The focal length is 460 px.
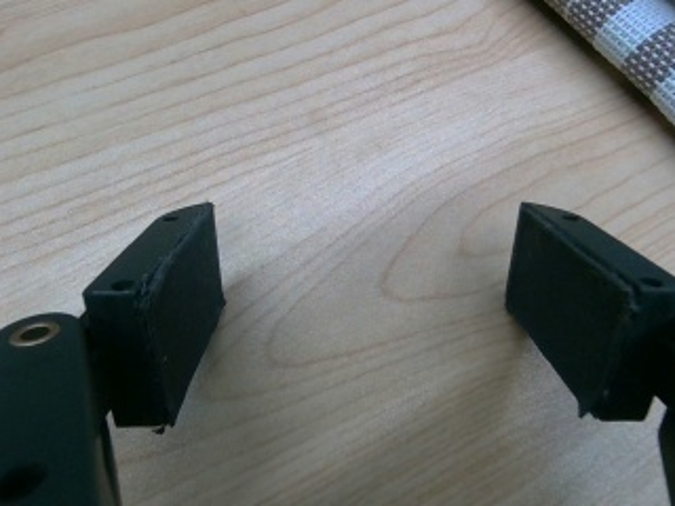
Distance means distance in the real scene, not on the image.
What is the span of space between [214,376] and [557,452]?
0.073 meters

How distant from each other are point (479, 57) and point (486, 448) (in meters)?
0.110

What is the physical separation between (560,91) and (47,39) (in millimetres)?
156

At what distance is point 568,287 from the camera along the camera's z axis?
0.077 m

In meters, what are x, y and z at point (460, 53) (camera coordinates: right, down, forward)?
(0.038, -0.061, 0.140)

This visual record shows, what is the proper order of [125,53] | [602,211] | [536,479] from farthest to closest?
[125,53] > [602,211] > [536,479]

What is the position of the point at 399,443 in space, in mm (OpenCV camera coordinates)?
(13, 39, 93)

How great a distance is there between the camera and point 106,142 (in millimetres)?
124

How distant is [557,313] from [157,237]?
2.82 inches

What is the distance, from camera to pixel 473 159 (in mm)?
123

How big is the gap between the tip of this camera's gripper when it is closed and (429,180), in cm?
2.7

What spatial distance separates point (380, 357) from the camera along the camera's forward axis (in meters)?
0.101

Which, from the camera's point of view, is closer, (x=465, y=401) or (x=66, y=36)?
(x=465, y=401)

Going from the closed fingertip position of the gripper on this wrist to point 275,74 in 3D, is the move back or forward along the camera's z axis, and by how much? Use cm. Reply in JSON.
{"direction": "forward", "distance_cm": 2.7}

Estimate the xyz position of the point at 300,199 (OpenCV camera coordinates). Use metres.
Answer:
(-0.009, -0.014, 0.117)

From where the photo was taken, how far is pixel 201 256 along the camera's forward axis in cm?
8.6

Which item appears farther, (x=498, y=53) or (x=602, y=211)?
(x=498, y=53)

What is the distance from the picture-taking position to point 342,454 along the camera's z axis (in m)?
0.092

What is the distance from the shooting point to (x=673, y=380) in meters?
0.061

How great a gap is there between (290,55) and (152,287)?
97 millimetres

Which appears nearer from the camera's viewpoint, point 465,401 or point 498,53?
point 465,401

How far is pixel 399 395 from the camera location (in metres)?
0.097

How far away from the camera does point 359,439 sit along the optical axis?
0.094m

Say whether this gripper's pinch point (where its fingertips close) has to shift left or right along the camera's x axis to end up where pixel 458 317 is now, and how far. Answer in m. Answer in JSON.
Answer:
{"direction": "right", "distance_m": 0.023}

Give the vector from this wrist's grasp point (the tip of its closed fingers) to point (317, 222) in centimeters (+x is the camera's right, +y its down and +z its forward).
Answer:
(-1.0, -0.3, 0.7)

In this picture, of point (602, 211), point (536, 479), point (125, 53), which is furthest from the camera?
point (125, 53)

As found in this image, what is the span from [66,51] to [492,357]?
14.8cm
